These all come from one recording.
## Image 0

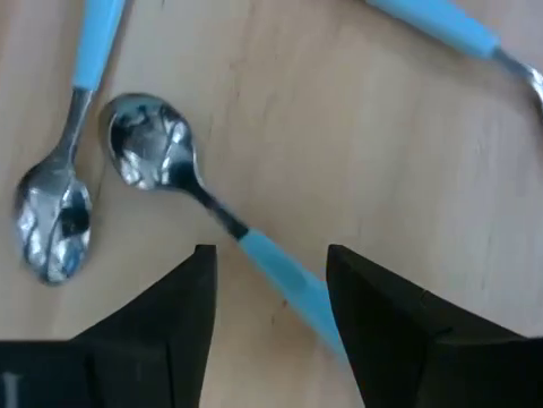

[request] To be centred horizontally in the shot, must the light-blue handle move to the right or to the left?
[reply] right
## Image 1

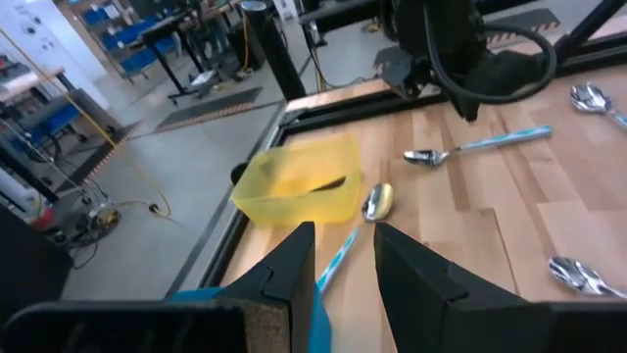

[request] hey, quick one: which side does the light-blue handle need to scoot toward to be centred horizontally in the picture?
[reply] left
